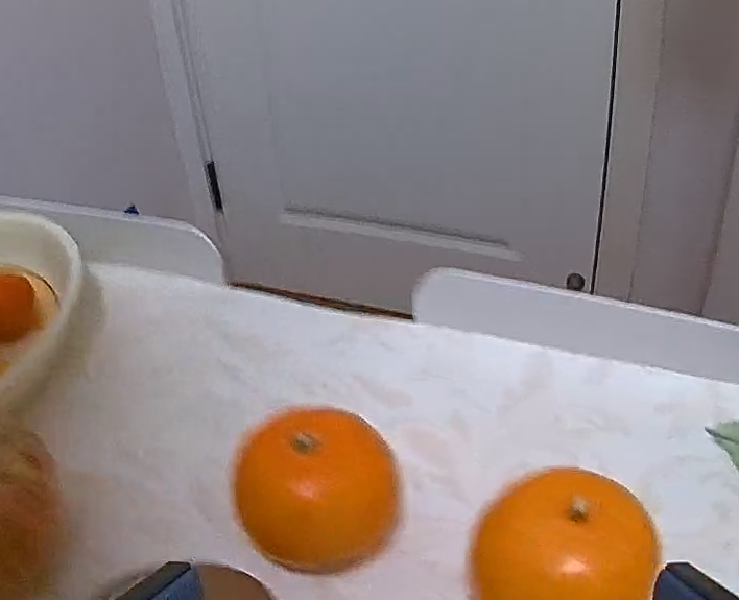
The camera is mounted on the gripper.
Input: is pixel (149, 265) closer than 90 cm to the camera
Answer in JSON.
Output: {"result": true}
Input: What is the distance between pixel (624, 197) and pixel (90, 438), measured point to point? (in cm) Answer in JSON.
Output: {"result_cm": 106.1}
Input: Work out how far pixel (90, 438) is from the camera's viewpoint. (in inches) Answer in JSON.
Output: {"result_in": 12.6}
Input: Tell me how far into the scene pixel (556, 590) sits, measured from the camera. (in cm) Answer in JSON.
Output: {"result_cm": 20.6}
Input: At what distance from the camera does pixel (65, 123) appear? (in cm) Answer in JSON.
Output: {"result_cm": 121.2}
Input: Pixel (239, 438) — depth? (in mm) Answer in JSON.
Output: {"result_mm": 315}
